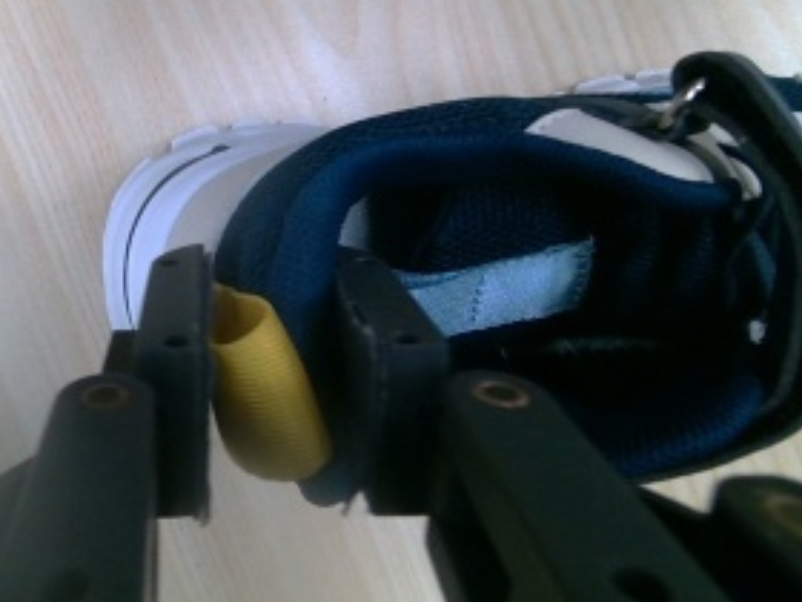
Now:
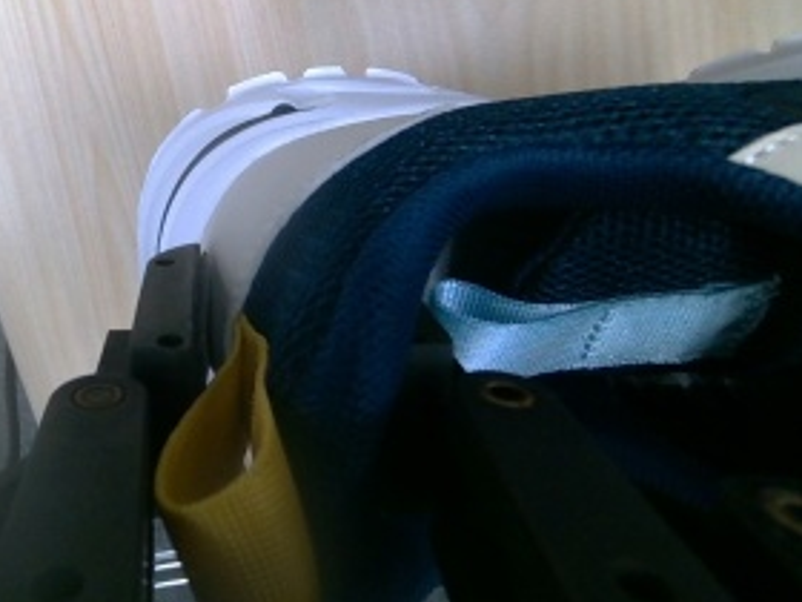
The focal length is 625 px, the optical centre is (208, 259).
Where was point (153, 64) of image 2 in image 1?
out of view
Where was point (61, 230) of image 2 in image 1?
out of view
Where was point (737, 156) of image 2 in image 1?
moved
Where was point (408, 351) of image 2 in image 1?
on the gripper
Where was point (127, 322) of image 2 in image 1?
out of view
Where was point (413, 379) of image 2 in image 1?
on the gripper
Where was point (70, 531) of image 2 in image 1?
on the gripper
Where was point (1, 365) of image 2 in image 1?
out of view
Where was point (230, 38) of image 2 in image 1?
out of view
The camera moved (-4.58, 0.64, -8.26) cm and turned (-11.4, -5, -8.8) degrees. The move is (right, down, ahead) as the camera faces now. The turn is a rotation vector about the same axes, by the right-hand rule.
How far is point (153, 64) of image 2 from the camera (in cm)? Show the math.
Match in image 1: out of view, so can't triangulate
Estimated depth ≈ 26.1 cm
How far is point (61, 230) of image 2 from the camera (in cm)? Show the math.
Match in image 1: out of view, so can't triangulate
Estimated depth ≈ 28.6 cm
